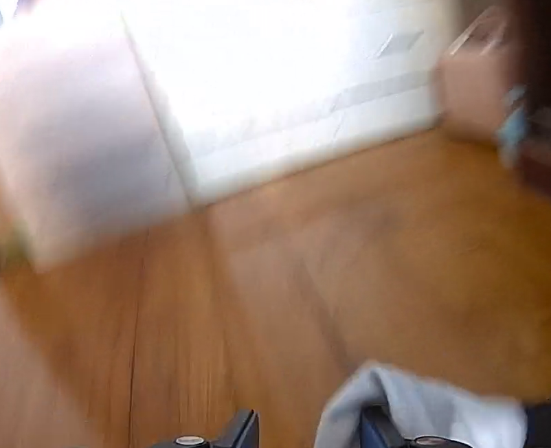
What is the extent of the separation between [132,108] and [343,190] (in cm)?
52.0

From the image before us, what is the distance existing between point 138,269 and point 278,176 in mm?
419

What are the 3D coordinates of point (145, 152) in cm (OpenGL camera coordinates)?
(-30.2, 17.2, -117.9)

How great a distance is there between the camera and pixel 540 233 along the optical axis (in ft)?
2.19

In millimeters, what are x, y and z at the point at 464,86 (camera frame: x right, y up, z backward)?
(406, 311, -1051)

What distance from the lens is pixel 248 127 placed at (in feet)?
3.91

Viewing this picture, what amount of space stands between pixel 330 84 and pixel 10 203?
2.713 feet

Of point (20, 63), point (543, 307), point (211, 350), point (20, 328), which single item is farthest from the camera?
point (20, 63)

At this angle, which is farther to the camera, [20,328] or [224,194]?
[224,194]

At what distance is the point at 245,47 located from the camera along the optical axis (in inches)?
44.46

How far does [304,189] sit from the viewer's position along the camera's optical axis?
1.08 meters

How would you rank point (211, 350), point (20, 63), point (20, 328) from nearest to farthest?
point (211, 350) < point (20, 328) < point (20, 63)

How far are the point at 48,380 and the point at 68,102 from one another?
68.1cm

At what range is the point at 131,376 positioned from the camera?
25.20 inches

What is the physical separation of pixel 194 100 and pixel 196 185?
20.3 centimetres

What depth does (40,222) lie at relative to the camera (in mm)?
1195

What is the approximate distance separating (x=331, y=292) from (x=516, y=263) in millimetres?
252

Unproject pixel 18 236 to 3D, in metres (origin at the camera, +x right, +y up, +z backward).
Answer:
(-0.699, -0.011, -1.283)

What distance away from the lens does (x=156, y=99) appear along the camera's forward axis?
1.14m

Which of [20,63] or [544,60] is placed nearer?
[544,60]

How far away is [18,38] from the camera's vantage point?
104.5cm

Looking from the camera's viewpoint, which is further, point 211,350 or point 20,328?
point 20,328

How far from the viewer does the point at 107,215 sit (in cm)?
121.2
